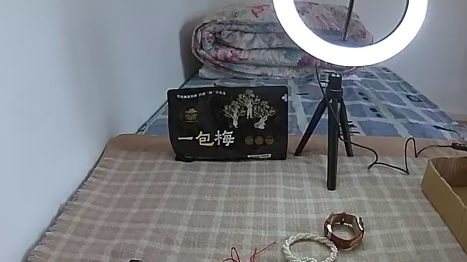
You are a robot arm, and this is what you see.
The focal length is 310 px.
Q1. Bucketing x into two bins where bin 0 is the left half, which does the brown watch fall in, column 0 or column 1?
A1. Column 1

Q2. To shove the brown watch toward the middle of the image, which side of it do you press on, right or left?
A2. Right

